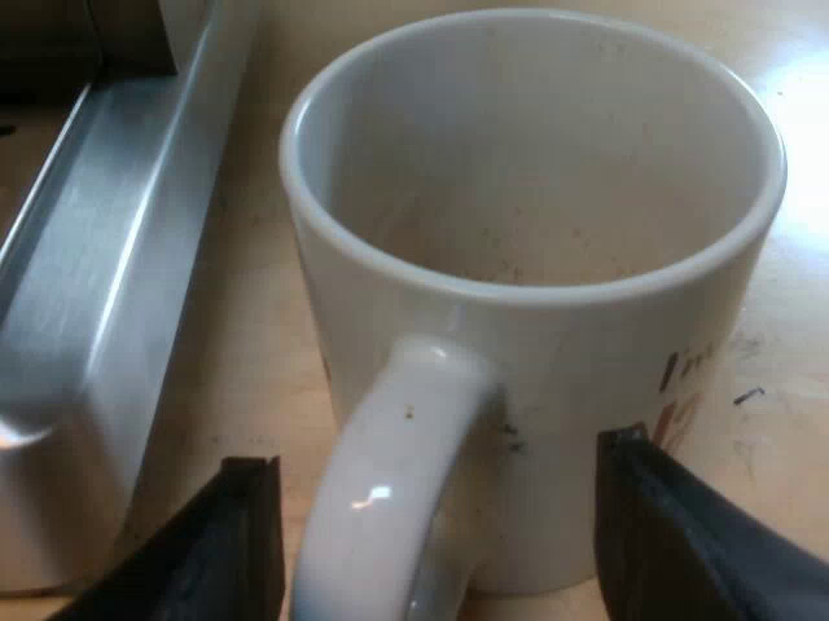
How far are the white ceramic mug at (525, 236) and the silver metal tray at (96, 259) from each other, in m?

~0.097 metres.

